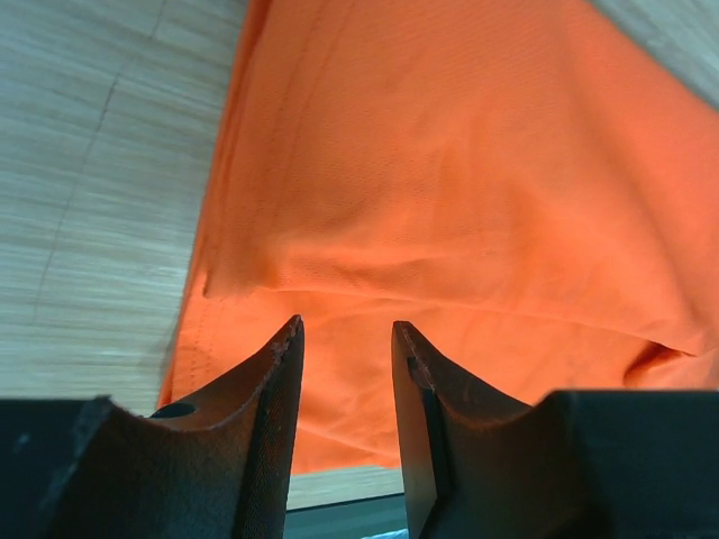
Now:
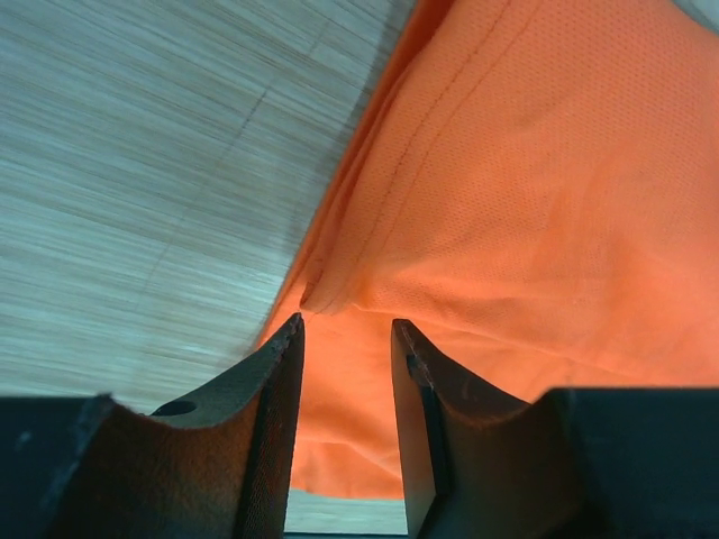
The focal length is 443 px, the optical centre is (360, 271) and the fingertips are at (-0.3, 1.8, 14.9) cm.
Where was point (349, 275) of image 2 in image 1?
[247, 258]
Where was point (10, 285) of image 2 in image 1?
out of view
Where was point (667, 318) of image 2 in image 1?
[575, 259]
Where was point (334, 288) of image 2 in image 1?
[234, 272]
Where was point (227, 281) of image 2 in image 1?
[127, 280]
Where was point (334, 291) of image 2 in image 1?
[234, 276]
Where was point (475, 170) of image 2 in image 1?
[353, 137]
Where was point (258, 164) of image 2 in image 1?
[129, 156]
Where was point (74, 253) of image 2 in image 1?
out of view
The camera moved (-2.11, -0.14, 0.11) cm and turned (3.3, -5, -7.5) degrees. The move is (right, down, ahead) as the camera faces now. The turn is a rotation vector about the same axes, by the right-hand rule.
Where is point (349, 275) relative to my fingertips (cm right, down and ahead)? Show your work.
Same point in image 1: (247, 258)
Lens distortion: small
Without the rotation = (247, 258) rotated by (-3.3, 5, 7.5) degrees = (288, 272)
Shift in x = 288 - 349 = -61 px
Pixels from centre = 288 - 360 = -72 px
Depth = (focal length · move right - pixels from centre · move ahead) / shift = (443 · (-2.11) - (-72) · 0.11) / (-61) = (-934.73 - (-7.92)) / (-61) = -926.81 / (-61) = 15.2 cm
Right of the camera = (x - centre x) · depth / focal length = (349 - 360) · 15.2 / 443 = -0.4 cm
Down from the camera = (y - centre y) · depth / focal length = (275 - 271) · 15.2 / 443 = 0.1 cm
From the fingertips = (right, down, depth) - fingertips = (-0.4, 0.1, 15.2) - (-0.3, 1.8, 14.9) = (-0.1, -1.7, 0.3) cm
Between the fingers? maybe
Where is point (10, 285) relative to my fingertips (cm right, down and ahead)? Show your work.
Same point in image 1: out of view, so can't triangulate
Estimated depth ≈ 15.2 cm
Right of the camera ≈ -12.2 cm
Down from the camera ≈ 0.5 cm
From the fingertips = (right, down, depth) - fingertips = (-12.2, 0.5, 15.2) - (-0.3, 1.8, 14.9) = (-11.9, -1.3, 0.3) cm
Between the fingers? no
